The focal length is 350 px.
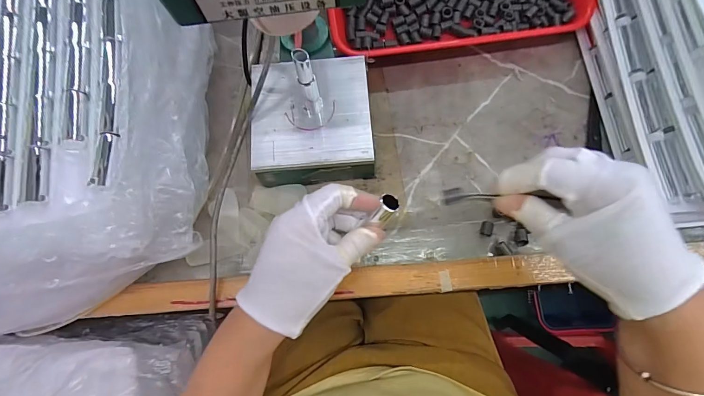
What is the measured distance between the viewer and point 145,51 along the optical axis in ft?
1.049

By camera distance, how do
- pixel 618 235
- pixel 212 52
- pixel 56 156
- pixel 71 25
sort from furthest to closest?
pixel 212 52
pixel 71 25
pixel 56 156
pixel 618 235

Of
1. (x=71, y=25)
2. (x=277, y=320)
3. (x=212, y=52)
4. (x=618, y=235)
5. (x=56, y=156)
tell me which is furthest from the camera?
(x=212, y=52)

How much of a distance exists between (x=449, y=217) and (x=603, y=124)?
0.205 m

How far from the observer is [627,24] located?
1.219ft

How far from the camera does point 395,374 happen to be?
1.241 ft

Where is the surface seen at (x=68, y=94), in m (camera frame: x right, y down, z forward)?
(-0.248, -0.090, 0.310)

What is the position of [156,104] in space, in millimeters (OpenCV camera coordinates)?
(-172, -82, 311)

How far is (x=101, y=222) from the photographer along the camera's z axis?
265 millimetres

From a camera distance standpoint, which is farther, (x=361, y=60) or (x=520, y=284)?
(x=361, y=60)

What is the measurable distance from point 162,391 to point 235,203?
19.6 cm

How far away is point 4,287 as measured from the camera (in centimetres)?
27.4

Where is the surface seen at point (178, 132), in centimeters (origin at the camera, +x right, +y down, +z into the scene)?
(-15.3, -5.8, 31.4)

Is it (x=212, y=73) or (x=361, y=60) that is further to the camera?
(x=212, y=73)

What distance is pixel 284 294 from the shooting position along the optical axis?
9.83 inches

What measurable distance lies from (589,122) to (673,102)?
0.076 meters

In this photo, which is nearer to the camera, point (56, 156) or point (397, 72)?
point (56, 156)

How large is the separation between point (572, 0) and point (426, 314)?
1.324 feet

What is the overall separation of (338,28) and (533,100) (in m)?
0.239

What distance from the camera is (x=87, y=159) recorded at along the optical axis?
0.954 ft

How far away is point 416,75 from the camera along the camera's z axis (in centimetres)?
42.6

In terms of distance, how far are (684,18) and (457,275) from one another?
317 millimetres

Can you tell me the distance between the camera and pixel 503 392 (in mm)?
391
